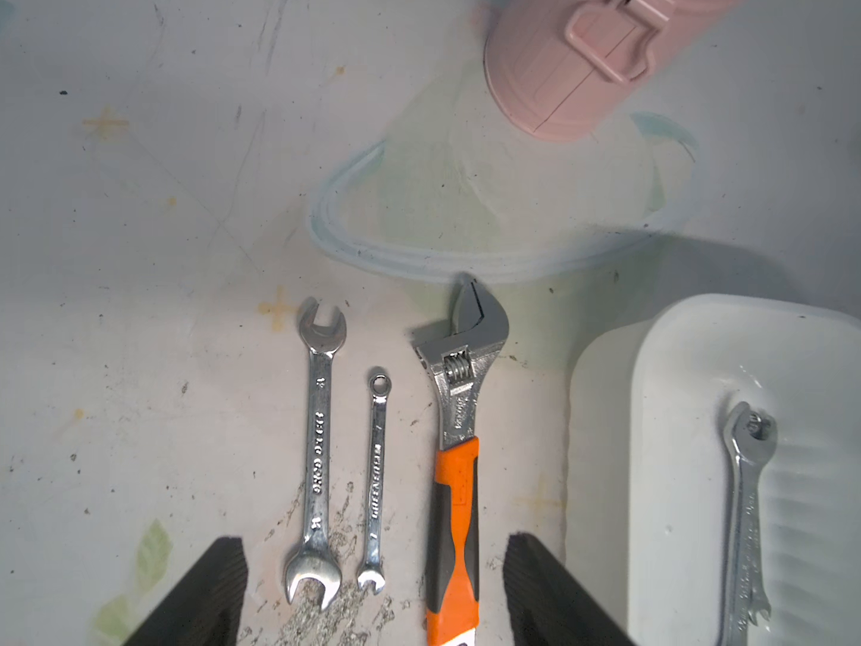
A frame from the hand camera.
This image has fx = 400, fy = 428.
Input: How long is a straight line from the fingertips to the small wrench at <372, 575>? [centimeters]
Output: 15.0 cm
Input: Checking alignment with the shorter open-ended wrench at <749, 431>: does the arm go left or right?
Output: right
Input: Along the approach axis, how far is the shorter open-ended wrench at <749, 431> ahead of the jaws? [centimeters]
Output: 13.7 cm
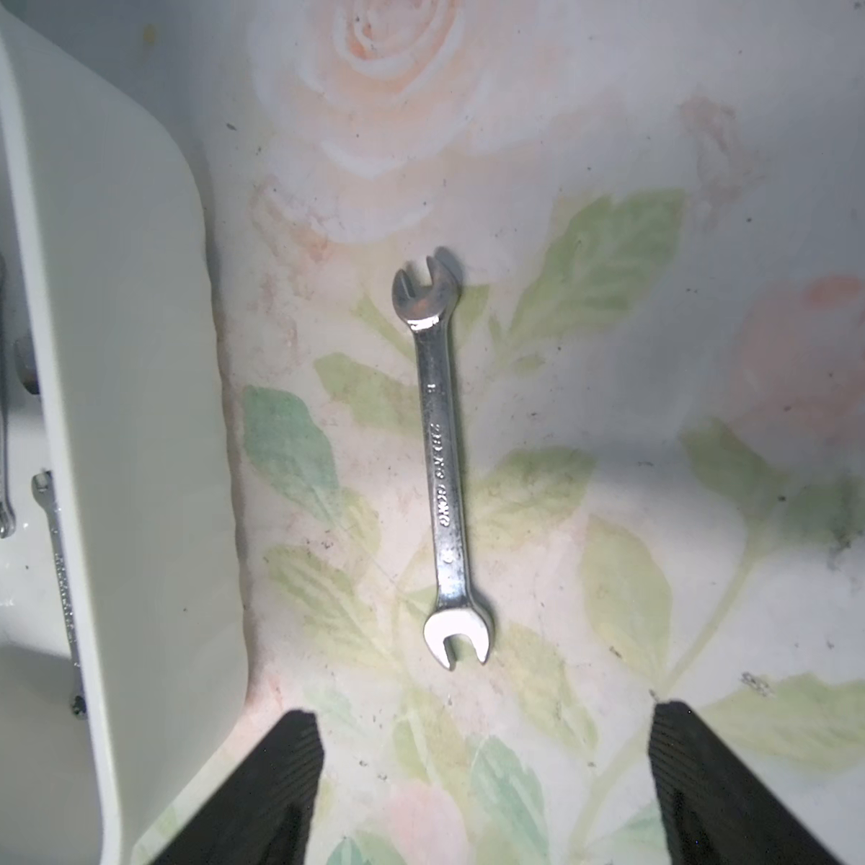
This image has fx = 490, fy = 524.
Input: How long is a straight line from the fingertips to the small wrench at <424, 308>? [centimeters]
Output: 10.4 cm
